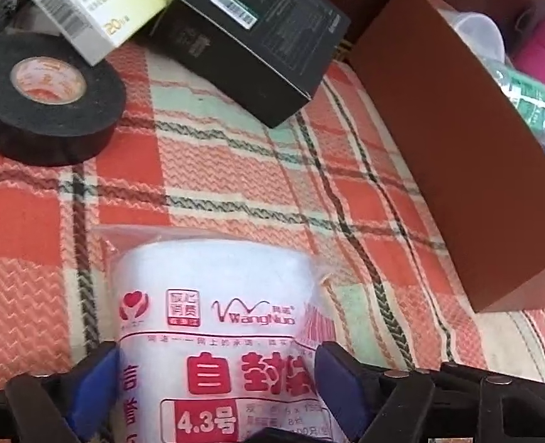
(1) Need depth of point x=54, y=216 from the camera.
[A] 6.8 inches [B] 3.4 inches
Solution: A
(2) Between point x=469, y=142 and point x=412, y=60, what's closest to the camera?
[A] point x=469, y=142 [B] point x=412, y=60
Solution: A
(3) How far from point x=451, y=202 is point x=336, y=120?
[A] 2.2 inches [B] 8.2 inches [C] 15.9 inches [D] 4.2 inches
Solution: D
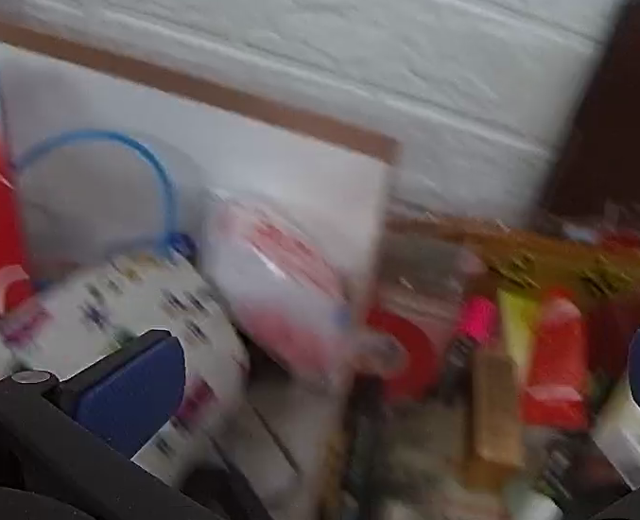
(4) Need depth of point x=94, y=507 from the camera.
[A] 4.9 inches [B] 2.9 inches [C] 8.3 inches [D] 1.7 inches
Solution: B
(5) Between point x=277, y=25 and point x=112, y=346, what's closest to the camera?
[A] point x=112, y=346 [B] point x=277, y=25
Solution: A
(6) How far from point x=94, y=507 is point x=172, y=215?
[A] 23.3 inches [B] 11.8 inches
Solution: B
